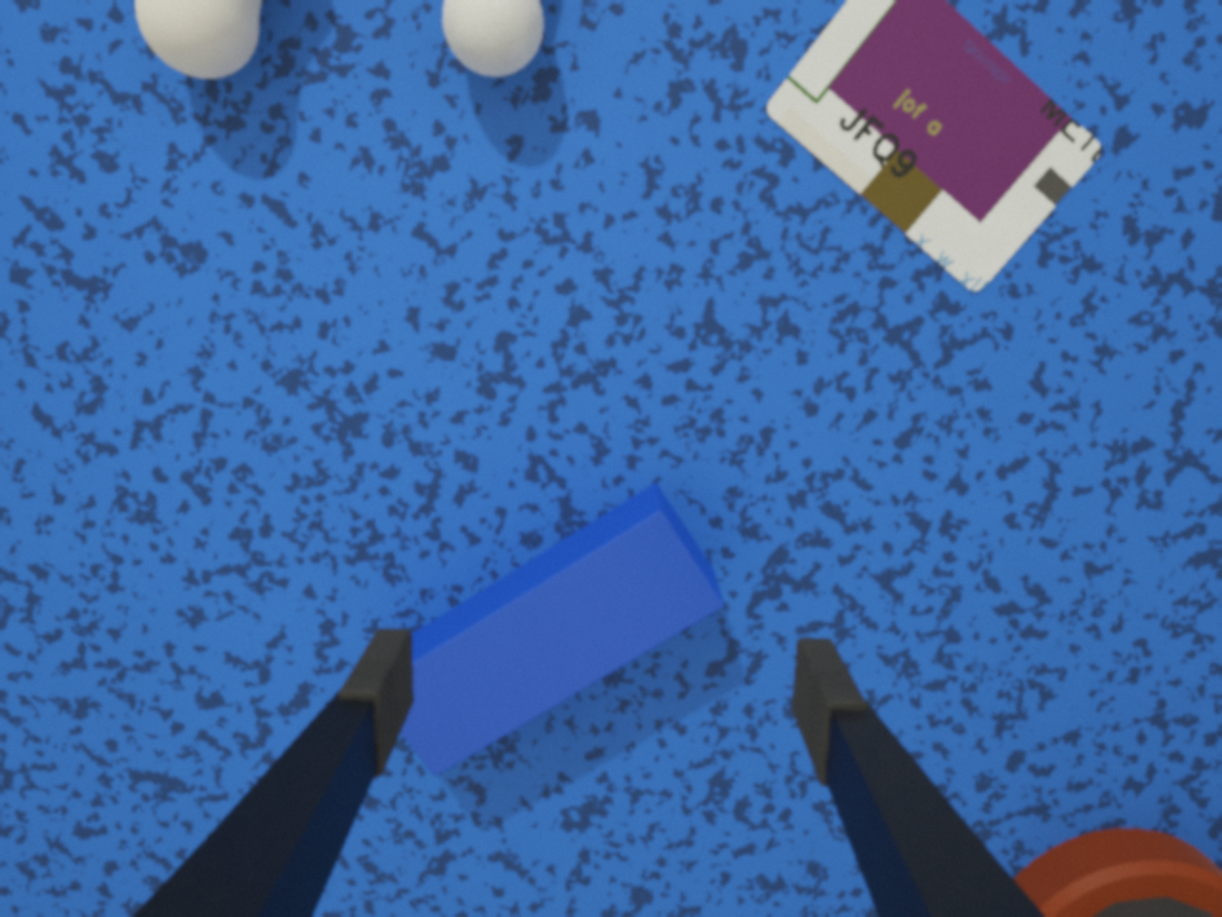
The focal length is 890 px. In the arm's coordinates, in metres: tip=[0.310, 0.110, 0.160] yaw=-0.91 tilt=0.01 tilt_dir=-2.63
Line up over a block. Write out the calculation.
Block: at (556, 627)
Where the gripper would land: (609, 466)
Gap right in the image: about -0.015 m
Gap up in the image: about -0.042 m
Image right, in the arm's axes = (cos(yaw), sin(yaw)) = (cos(-0.91), sin(-0.91)) = (0.614, -0.790)
Image up, in the arm's axes = (-sin(yaw), cos(yaw)) = (0.790, 0.614)
Move = gap right * image right + gap up * image up = -0.015 * (0.614, -0.790) + (-0.042) * (0.790, 0.614) = (-0.042, -0.014) m
Goal = tip + move = (0.310, 0.110) + (-0.042, -0.014) = (0.268, 0.096) m
Distance to move = sqrt((-0.042)^2 + (-0.014)^2) = 0.044 m
Lined up to begin with (within 0.02 m)? 0.044 >= 0.02, so no
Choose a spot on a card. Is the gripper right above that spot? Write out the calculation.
Card: at (934, 130)
Where the gripper would land: (609, 466)
Gap right in the image: about 0.092 m
Gap up in the image: about 0.104 m
Image right, in the arm's axes = (cos(yaw), sin(yaw)) = (cos(-0.91), sin(-0.91)) = (0.614, -0.790)
Image up, in the arm's axes = (-sin(yaw), cos(yaw)) = (0.790, 0.614)
Move = gap right * image right + gap up * image up = 0.092 * (0.614, -0.790) + 0.104 * (0.790, 0.614) = (0.139, -0.009) m
Goal = tip + move = (0.310, 0.110) + (0.139, -0.009) = (0.449, 0.101) m
Distance to move = sqrt(0.139^2 + (-0.009)^2) = 0.139 m
Lined up (within 0.02 m)? 0.139 >= 0.02, so no
